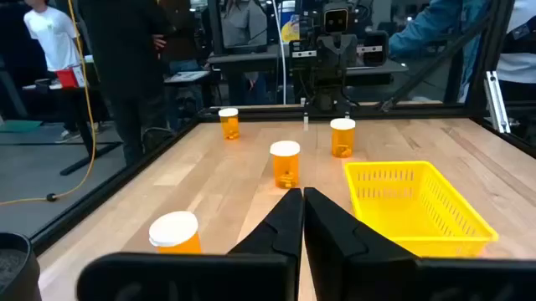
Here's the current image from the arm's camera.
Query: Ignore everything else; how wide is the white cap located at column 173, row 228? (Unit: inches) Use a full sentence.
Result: From the image, the width of the white cap located at column 173, row 228 is estimated at 1.8 in.
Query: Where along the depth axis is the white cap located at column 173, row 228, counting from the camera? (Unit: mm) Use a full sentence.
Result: The white cap located at column 173, row 228 has a depth from the camera of 252 mm.
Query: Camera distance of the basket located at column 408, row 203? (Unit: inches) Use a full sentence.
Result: The basket located at column 408, row 203 is at a depth of 14.1 in.
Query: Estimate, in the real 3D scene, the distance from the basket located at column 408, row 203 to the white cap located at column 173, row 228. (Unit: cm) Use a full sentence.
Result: distance from the basket located at column 408, row 203 to the white cap located at column 173, row 228 is roughly 29.4 cm
